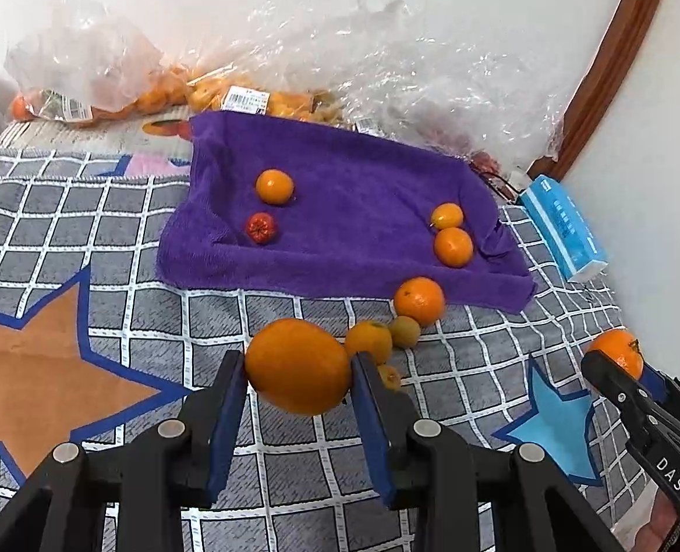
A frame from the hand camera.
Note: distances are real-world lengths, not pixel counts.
[request] How far is the point at (32, 63) from the point at (479, 416)? Answer in a sentence.
[reply] From the point at (32, 63) to the point at (479, 416) it is 0.482 meters.
[request] How far is the point at (215, 196) from the point at (367, 399)? Answer in a sentence.
[reply] From the point at (215, 196) to the point at (367, 399) it is 0.227 meters.
[request] How far is the point at (68, 427) from the point at (9, 331)? Answer in a sentence.
[reply] From the point at (68, 427) to the point at (9, 331) it is 0.083 meters.
[request] Give me the range from the camera to the point at (367, 399). Answer in a sentence.
[reply] The picture puts the point at (367, 399) at a depth of 0.095 meters.
[request] Camera distance of the point at (479, 416)? Answer in a sentence.
[reply] Looking through the camera, the point at (479, 416) is about 0.263 meters away.
[request] Who's closer to the camera, the point at (215, 196) or the point at (555, 242)? Answer in a sentence.
[reply] Checking the point at (215, 196) against the point at (555, 242), the one with less depth is the point at (215, 196).
[request] What distance is the point at (9, 331) from the camera at? Answer in a sentence.
[reply] Measured from the camera, the point at (9, 331) is 0.162 meters away.
[request] Work out how far the point at (32, 63) is from the camera's viewpoint. Answer in a sentence.
[reply] The point at (32, 63) lies at roughly 0.176 meters from the camera.
